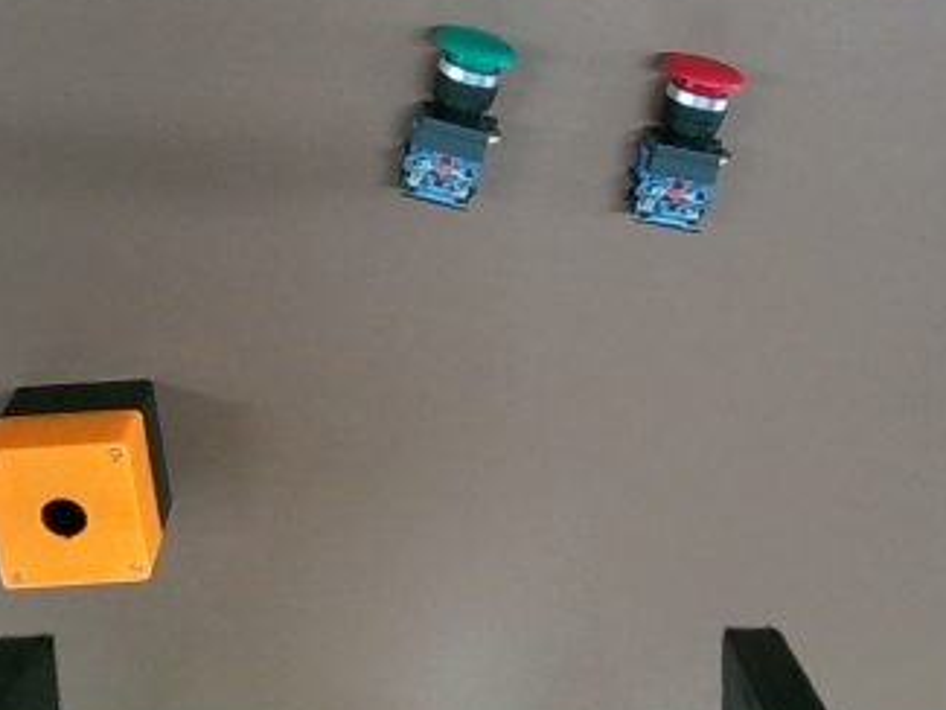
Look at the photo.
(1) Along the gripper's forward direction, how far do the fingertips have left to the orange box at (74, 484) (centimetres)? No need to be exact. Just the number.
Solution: 36
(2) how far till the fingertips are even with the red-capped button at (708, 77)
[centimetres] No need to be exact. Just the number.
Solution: 37
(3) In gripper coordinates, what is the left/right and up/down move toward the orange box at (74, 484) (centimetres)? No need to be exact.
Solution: 17 left, 10 down
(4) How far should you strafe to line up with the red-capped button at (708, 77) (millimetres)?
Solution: 125 right
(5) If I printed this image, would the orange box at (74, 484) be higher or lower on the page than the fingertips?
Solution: higher
